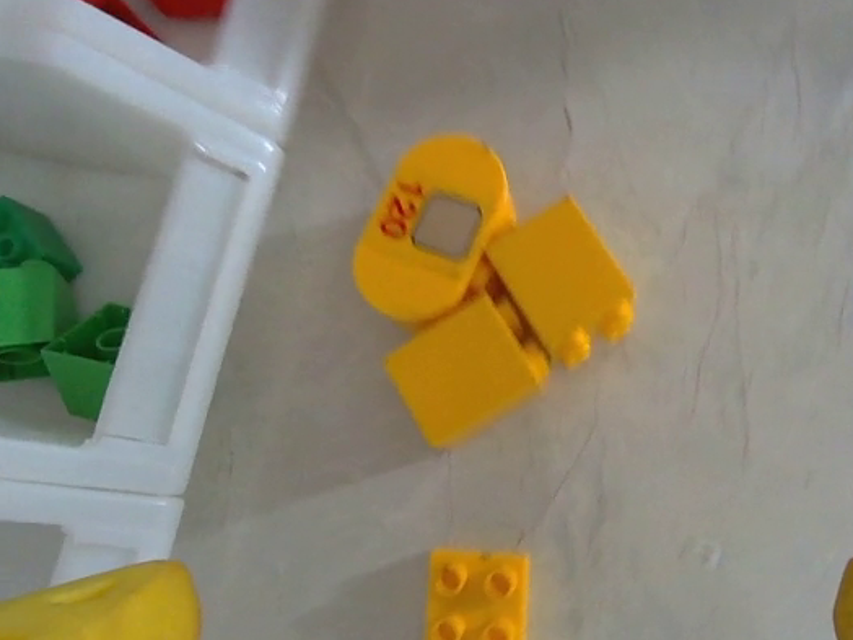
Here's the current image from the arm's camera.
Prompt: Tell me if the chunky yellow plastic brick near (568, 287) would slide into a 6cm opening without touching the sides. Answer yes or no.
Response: Yes

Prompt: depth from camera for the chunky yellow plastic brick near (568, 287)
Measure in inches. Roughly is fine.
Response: It's 8in away.

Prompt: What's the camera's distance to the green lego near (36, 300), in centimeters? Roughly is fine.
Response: 22cm.

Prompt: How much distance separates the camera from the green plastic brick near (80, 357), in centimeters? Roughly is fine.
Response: Close to 22cm.

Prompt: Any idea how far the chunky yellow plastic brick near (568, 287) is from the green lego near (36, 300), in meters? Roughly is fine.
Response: Just about 0.18m.

